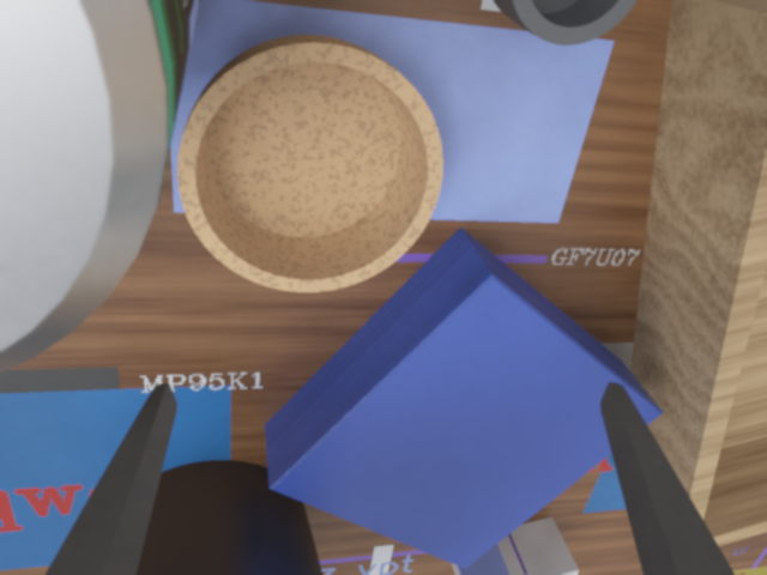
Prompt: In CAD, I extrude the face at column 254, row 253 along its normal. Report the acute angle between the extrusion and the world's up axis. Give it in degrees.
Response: 86

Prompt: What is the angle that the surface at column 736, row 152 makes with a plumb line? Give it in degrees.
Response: 0

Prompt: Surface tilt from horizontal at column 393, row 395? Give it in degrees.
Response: 0

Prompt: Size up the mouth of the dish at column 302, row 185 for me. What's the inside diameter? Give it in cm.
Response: 6.0

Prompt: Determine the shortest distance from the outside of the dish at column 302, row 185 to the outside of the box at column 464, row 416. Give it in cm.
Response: 2.3

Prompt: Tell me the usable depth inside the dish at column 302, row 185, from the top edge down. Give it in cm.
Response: 2.1

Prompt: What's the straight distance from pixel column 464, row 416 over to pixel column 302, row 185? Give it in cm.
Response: 9.3

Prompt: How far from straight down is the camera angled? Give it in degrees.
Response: 35

